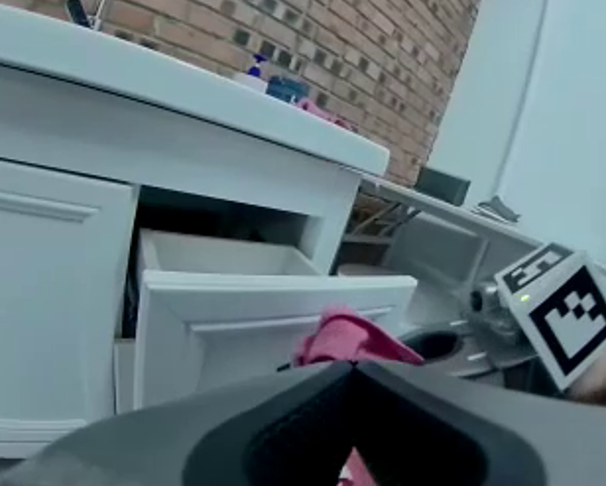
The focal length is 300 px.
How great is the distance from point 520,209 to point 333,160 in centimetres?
96.4

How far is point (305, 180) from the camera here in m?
0.45

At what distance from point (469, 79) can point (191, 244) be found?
138.7 cm

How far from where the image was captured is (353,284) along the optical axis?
29.0 centimetres

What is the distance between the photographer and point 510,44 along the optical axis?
955mm

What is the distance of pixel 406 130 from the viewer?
1.14 m

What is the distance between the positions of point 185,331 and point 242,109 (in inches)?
9.59

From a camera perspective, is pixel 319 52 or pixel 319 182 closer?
pixel 319 182

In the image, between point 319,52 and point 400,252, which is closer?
point 319,52

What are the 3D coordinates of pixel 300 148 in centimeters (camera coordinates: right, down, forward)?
(-0.5, -12.8, 38.9)

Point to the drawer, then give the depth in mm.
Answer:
[266, 309], 238 mm

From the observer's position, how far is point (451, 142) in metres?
1.20

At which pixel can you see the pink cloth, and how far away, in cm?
(343, 337), 18.7 cm

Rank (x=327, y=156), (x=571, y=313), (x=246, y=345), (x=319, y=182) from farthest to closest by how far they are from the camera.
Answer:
1. (x=319, y=182)
2. (x=327, y=156)
3. (x=246, y=345)
4. (x=571, y=313)

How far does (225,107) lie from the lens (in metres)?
0.31

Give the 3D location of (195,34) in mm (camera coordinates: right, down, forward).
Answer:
(-287, -519, 634)

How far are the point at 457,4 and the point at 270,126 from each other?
1.34 metres

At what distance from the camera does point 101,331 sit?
38.0 cm

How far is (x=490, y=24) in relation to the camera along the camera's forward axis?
101.3 cm
